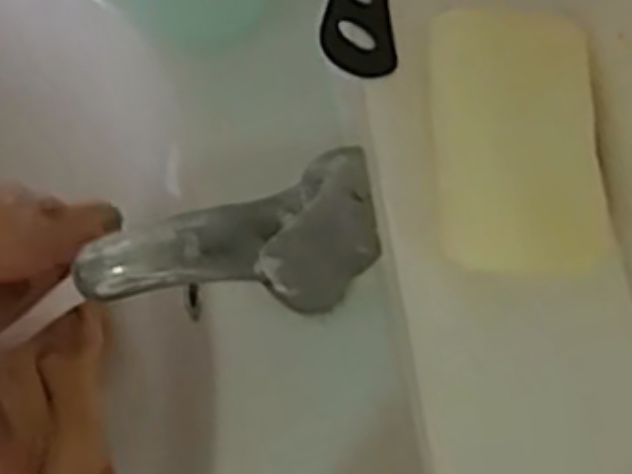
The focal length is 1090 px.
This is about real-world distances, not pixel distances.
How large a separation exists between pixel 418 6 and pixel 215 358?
272mm

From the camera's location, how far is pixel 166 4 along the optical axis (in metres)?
0.63

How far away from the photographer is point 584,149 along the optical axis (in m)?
0.39

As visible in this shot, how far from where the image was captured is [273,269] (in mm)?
426

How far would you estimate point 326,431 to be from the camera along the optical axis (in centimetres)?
58.4

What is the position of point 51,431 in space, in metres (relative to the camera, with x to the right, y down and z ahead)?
(-0.136, 0.101, 0.549)

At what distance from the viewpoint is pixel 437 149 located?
1.274 ft

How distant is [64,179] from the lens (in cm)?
66.5

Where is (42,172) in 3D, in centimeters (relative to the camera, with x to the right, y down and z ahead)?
(-17.2, -4.1, 66.5)

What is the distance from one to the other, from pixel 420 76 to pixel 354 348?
232mm

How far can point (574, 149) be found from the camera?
0.39 metres

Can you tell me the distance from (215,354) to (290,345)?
44 millimetres

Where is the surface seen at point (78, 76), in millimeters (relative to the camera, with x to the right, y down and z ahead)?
(-146, -99, 652)

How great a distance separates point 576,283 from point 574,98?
0.06m

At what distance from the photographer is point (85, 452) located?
545mm

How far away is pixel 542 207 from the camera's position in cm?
38.3
